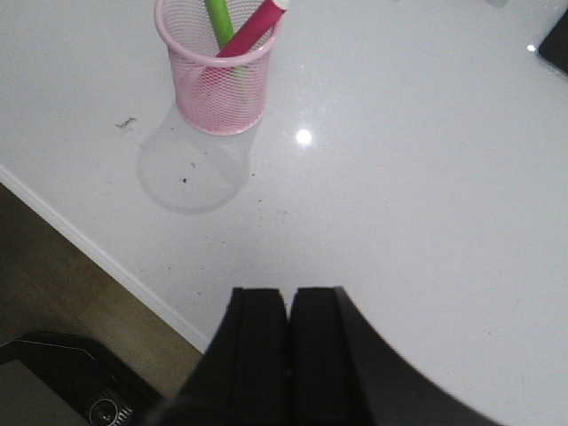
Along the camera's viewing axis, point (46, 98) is 38.6 cm out.
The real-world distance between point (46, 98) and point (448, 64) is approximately 38.9 cm.
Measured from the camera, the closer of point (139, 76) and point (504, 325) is point (504, 325).
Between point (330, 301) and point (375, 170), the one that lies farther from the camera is point (375, 170).
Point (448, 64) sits 45.7 cm from the camera.
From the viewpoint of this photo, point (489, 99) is 44.4 cm away.
